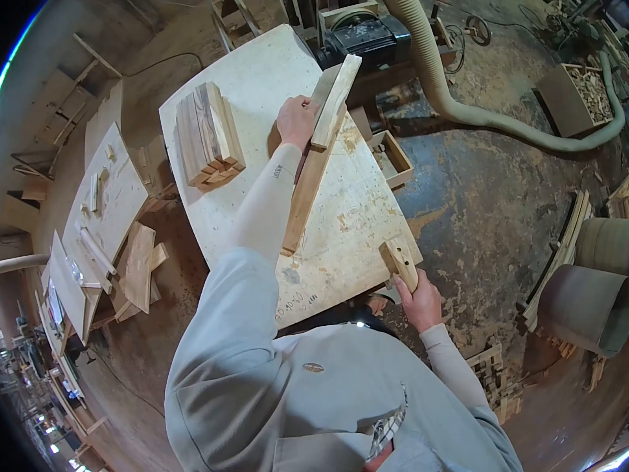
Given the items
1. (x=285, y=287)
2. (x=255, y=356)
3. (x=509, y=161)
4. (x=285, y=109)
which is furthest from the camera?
(x=509, y=161)

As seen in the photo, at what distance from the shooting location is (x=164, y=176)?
3.230 feet

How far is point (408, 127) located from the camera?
1.405m

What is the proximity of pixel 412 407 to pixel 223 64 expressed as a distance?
0.915 m

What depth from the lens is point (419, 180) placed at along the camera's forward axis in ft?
4.611

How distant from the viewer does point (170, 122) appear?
615 millimetres

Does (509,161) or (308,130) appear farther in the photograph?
(509,161)

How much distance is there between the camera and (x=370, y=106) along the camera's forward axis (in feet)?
3.846

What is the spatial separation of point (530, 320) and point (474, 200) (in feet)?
3.408

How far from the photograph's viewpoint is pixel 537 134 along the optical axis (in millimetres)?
1209

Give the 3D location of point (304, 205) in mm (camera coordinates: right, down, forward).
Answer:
(-23, -69, 548)

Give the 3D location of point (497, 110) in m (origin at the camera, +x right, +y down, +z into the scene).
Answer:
(1.372, -0.982, 1.266)

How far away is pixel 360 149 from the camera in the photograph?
54.2cm

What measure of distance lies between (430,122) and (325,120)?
1.246m

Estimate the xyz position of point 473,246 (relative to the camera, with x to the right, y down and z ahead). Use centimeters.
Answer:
(105.0, 7.1, 136.0)

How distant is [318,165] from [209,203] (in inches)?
11.95

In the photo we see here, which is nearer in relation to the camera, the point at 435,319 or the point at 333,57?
the point at 435,319

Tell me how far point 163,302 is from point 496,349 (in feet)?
8.877

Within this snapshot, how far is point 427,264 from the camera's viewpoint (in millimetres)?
1405

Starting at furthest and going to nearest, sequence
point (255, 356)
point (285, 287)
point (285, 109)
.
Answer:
point (285, 287), point (285, 109), point (255, 356)

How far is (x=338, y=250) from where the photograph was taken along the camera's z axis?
1.839 ft

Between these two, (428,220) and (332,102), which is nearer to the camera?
(332,102)

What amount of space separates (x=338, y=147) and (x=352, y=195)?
0.398 feet
